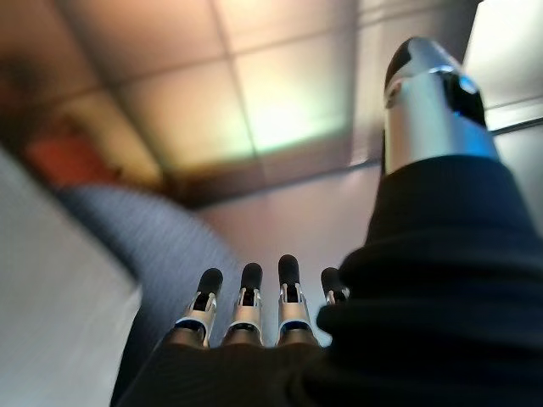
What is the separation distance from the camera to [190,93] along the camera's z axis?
916mm

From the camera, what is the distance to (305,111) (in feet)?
3.505

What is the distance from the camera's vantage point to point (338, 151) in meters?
1.245

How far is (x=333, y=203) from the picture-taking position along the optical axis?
1.185 meters

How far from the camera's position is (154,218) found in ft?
1.867

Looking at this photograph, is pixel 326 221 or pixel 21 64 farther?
pixel 326 221

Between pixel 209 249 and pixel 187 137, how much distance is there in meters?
0.542

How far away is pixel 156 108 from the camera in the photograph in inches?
36.23

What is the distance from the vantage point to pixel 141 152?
3.329ft

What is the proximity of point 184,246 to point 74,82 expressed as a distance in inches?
25.92

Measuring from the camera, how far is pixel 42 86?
31.56 inches

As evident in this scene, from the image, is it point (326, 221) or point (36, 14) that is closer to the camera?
point (36, 14)

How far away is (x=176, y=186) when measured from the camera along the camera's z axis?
115.4 centimetres

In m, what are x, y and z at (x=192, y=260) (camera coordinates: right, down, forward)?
(-0.199, 0.133, 0.655)

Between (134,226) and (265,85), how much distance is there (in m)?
0.691

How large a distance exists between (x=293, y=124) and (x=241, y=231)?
20.20 inches

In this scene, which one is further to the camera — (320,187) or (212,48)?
(320,187)

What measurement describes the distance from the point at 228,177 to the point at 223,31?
557 mm

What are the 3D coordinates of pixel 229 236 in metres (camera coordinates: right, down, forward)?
(-0.185, 0.129, 1.152)

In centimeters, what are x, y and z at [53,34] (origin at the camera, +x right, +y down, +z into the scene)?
(-61.2, -48.8, 72.3)

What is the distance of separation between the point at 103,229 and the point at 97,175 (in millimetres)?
646
